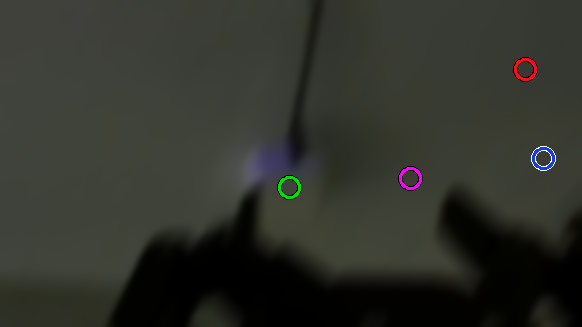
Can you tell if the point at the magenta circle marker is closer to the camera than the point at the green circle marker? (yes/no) No.
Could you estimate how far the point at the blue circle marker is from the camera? About 26.4 centimeters.
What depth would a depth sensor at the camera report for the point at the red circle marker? About 20.9 centimeters.
